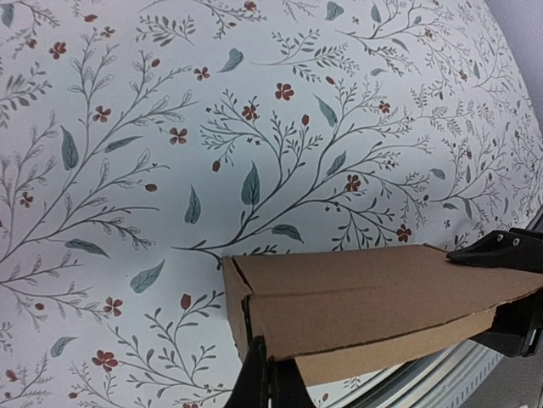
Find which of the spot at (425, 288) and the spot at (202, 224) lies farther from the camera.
That would be the spot at (202, 224).

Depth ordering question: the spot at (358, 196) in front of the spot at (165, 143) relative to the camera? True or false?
false

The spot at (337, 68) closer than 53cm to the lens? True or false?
true

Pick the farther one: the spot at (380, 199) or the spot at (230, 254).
It's the spot at (380, 199).

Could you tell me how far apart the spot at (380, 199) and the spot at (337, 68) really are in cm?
Roughly 12.7cm.

